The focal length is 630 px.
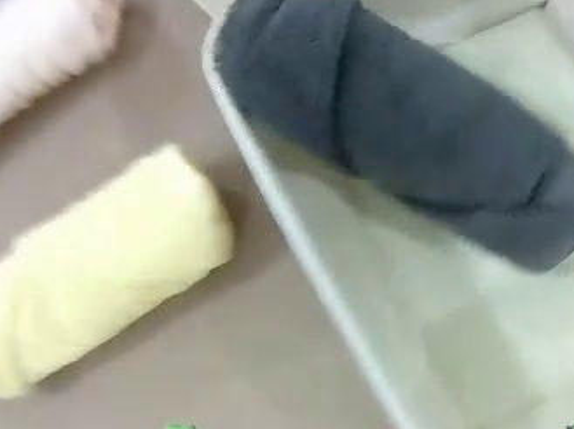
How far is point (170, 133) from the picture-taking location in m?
0.44

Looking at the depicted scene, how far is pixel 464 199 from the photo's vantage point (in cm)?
30.0

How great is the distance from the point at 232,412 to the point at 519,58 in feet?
0.97

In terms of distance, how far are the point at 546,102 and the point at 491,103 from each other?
0.10 metres

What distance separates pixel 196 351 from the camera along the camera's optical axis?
1.356 ft

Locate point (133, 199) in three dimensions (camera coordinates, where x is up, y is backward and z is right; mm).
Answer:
(10, -360, -89)

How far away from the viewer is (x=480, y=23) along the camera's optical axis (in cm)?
38.5

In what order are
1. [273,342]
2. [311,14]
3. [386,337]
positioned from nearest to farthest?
[311,14] → [386,337] → [273,342]

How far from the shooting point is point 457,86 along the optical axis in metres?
0.29

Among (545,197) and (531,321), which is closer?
(545,197)

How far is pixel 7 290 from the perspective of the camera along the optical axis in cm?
38.2

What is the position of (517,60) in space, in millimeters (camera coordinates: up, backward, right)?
(103, -383, 145)

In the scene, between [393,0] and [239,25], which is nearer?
[239,25]

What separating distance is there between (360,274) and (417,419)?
0.10 metres

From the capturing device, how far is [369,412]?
37.4 centimetres

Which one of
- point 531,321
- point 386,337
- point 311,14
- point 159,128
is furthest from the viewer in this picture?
point 159,128

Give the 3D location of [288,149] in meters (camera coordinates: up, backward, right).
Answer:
(0.034, -0.325, 0.000)

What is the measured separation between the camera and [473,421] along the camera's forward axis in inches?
13.80

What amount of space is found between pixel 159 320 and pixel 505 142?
0.841 feet

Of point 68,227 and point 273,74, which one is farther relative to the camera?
point 68,227

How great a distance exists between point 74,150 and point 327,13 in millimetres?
266

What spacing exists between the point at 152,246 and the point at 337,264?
0.384 feet

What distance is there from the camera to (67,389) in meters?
0.44
